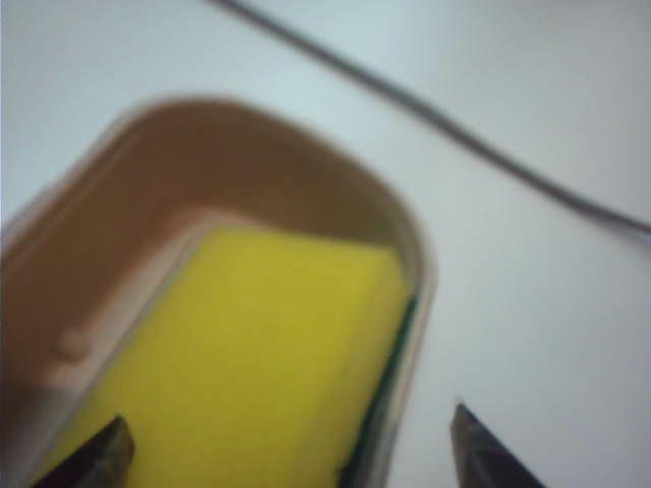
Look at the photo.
Horizontally, the sponge at (254, 357) is offset from the gripper to the left.
The forward offset of the sponge at (254, 357) from the gripper's fingertips along the gripper's axis is 0.9 inches.
